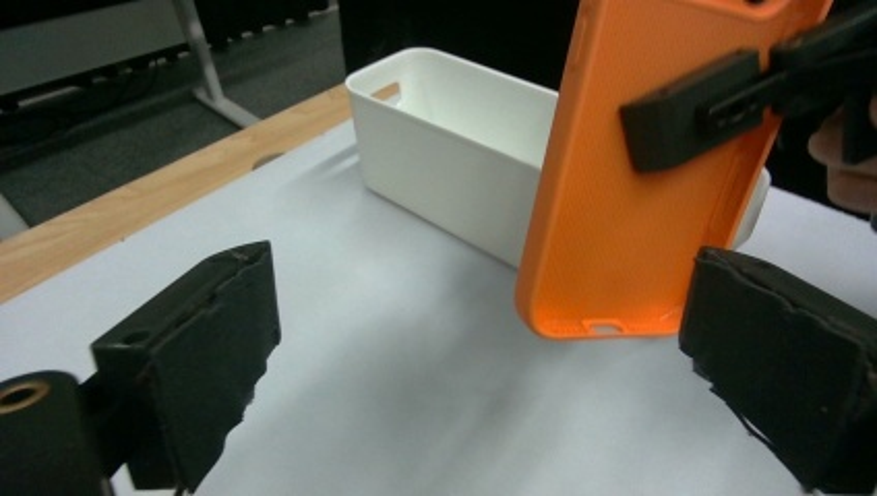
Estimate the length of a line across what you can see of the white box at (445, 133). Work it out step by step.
Physical size ≈ 13.0 cm
Endpoints: (417, 214), (470, 62)
Size in the image = √((470 - 417)² + (214 - 62)²) = 161 px
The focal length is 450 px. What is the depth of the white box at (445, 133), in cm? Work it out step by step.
Depth = focal length · physical size / size in the image = 450 · 13.0 / 161 = 36.3 cm
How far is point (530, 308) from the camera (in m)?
0.14
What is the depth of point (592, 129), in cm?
12.9
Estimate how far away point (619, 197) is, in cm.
14.1
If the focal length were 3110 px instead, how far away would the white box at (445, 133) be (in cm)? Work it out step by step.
Depth = focal length · physical size / size in the image = 3110 · 13.0 / 161 = 251.1 cm
